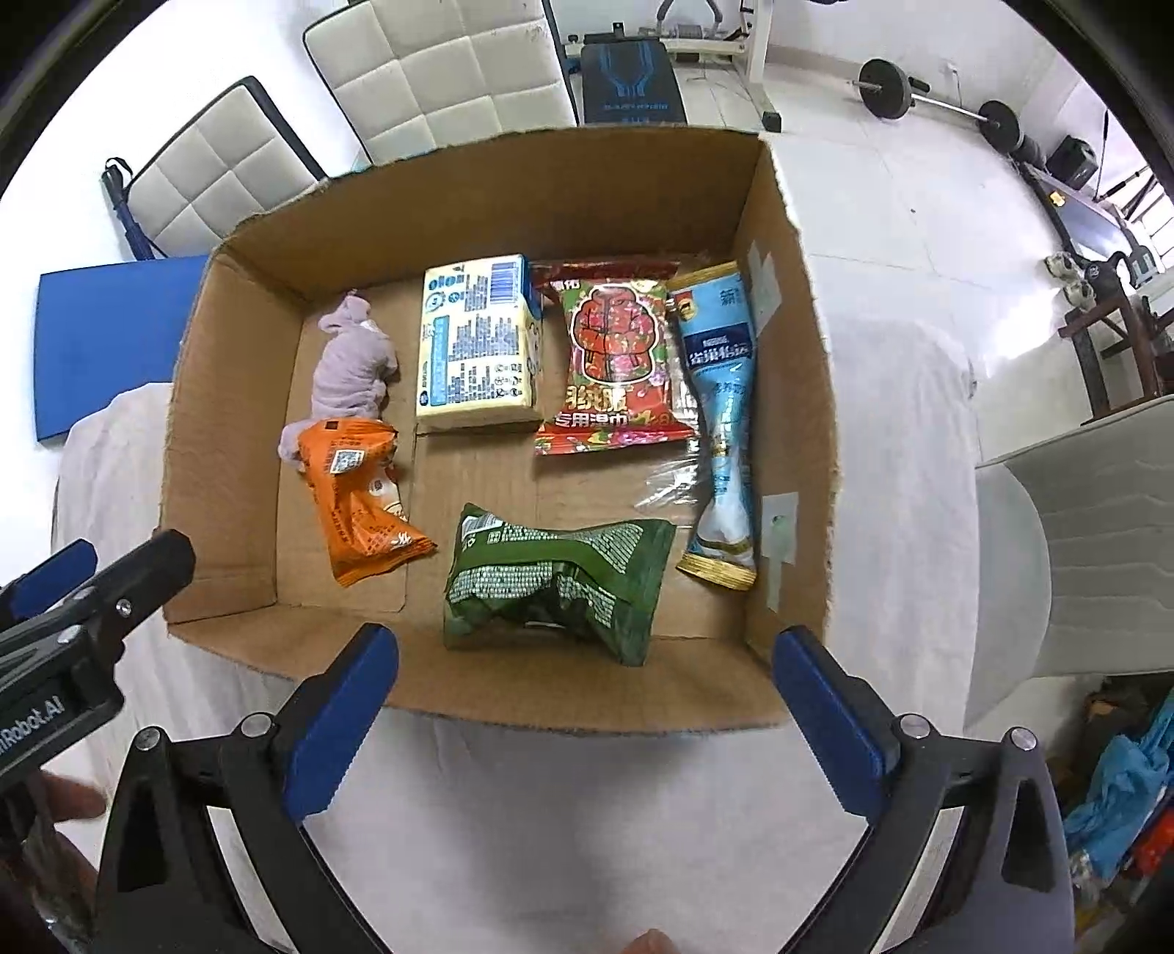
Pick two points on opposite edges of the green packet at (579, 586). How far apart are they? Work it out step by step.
True size ≈ 9.9 cm
Edge pixels: (449, 572), (659, 595)
Size in pixels = √((659 − 449)² + (595 − 572)²) = 211 px
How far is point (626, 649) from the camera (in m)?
0.19
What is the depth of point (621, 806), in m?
0.22
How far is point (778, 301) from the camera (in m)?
0.17
